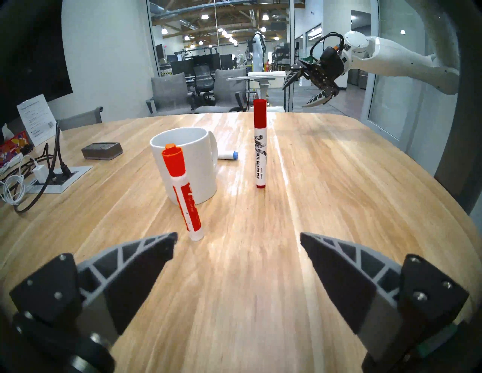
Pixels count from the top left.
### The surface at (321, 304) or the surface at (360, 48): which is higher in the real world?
Of the surface at (321, 304) and the surface at (360, 48), the surface at (360, 48) is higher.

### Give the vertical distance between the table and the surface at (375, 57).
The surface at (375, 57) is 8.4 inches above the table.

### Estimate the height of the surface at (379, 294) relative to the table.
Relative to the table, the height of the surface at (379, 294) is 4.5 inches.

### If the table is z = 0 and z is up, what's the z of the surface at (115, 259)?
The surface at (115, 259) is 4.5 inches above the table.

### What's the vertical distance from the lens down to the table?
The lens's height over the table is 6.9 inches.

